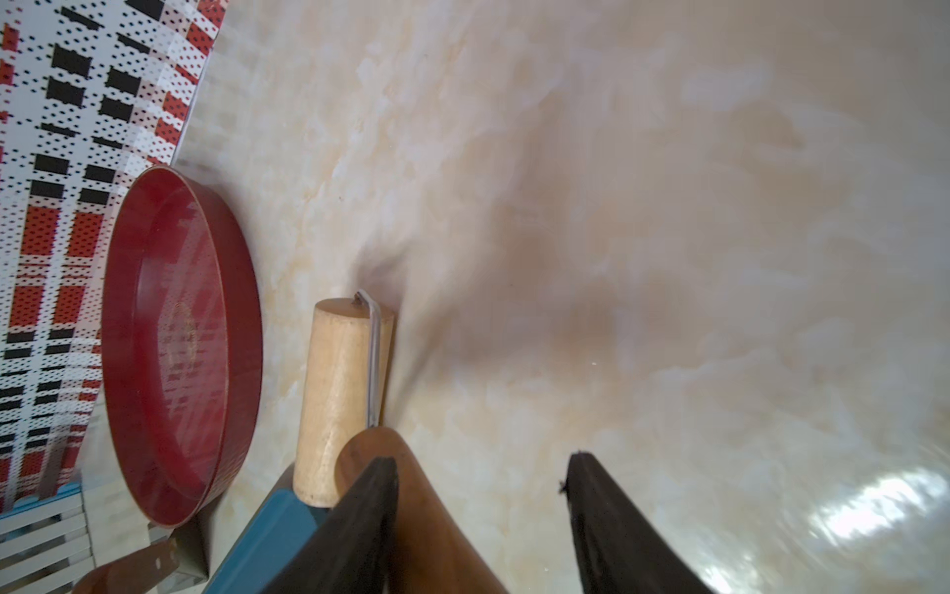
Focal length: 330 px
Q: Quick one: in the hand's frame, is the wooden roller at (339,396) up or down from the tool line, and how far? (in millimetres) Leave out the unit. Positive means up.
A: -28
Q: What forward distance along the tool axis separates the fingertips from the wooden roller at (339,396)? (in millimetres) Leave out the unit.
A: 62
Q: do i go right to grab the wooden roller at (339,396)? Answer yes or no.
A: no
